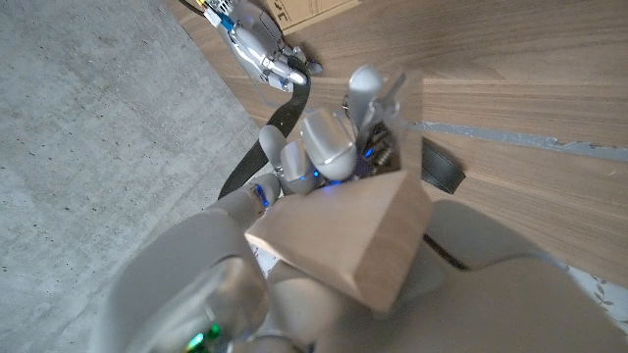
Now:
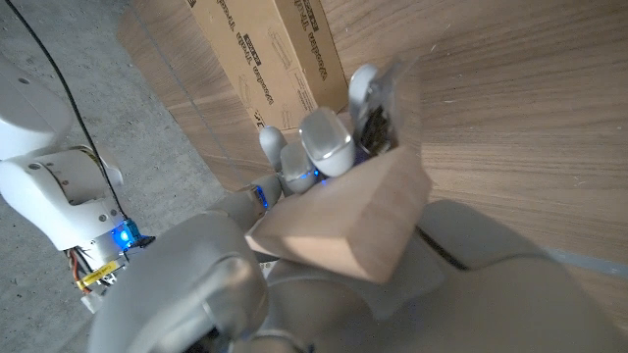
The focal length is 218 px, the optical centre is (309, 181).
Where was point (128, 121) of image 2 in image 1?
[142, 40]
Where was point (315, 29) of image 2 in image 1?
out of view
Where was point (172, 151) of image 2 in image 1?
[192, 74]
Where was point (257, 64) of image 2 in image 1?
out of view
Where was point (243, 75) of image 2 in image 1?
out of view
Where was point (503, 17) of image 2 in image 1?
out of view
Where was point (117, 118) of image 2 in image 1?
[131, 37]
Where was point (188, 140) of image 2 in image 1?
[206, 60]
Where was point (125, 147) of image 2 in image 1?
[146, 71]
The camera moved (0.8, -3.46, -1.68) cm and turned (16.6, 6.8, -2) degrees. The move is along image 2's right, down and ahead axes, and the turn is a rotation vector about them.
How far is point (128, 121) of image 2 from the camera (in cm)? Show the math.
In image 1: (142, 40)
Lens distortion: small, but non-square pixels can throw off triangulation
Depth ≈ 68.1 cm
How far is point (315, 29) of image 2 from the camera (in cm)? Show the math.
In image 1: out of view, so can't triangulate
Depth ≈ 24.3 cm
